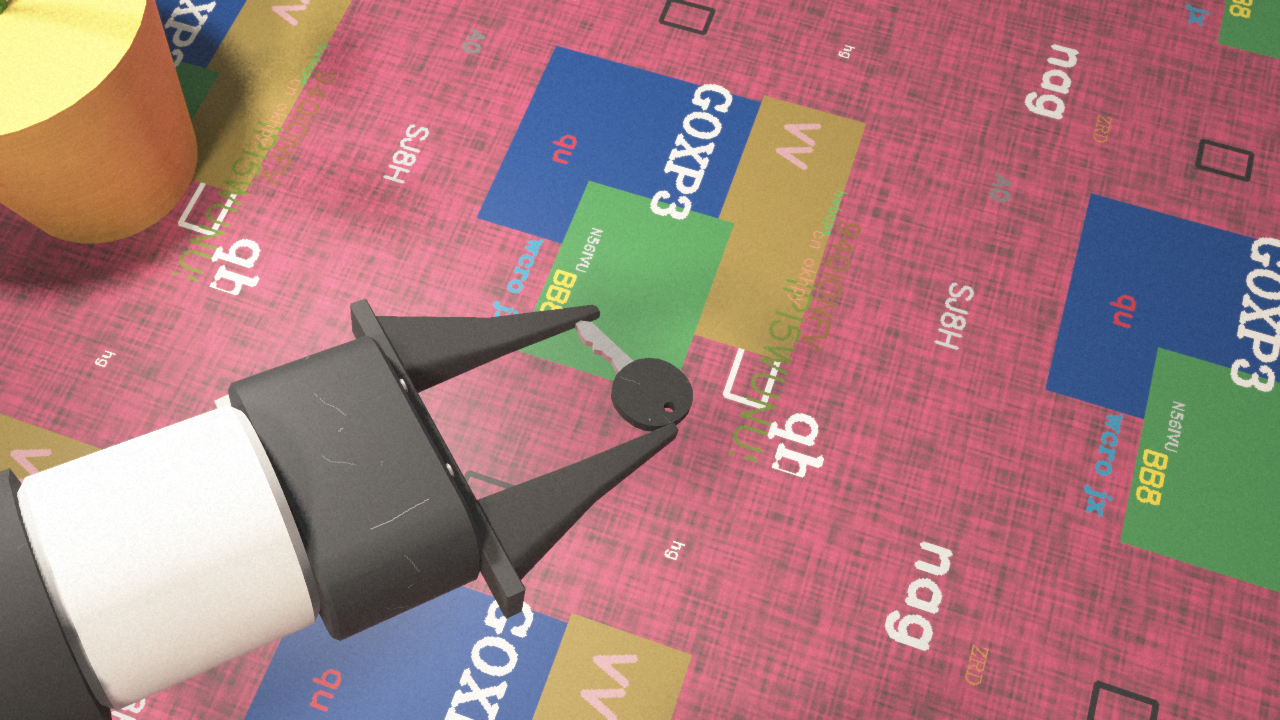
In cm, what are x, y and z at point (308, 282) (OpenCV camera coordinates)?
(-17.5, -4.1, 64.0)

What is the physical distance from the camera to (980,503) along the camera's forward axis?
58.6 centimetres

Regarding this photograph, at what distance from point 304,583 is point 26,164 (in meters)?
0.323

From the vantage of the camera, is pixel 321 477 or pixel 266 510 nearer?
pixel 266 510

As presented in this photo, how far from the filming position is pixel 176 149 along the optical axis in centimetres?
63.3

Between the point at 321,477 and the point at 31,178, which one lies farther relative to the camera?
the point at 31,178

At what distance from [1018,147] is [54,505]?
526 mm

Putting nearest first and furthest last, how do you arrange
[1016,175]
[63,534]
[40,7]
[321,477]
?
[63,534]
[321,477]
[40,7]
[1016,175]

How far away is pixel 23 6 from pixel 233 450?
1.094ft

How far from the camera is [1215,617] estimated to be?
0.562 meters

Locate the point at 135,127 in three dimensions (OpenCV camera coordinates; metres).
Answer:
(-0.242, -0.112, 0.582)

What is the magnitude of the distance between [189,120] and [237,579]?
400mm

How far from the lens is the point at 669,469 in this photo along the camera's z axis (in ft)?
1.953

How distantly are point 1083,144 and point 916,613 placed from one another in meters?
0.283

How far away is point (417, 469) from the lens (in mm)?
359

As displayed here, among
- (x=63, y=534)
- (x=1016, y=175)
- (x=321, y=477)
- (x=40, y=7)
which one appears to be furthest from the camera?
(x=1016, y=175)

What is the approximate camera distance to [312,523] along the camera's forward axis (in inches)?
13.56

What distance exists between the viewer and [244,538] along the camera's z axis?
1.078 ft

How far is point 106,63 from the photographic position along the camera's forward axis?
1.775ft

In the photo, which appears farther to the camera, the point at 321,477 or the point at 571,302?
the point at 571,302

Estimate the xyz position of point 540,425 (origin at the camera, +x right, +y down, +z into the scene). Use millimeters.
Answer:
(-50, 33, 606)

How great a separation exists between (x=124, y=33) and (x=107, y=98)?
0.099ft

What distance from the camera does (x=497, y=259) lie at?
2.113 feet
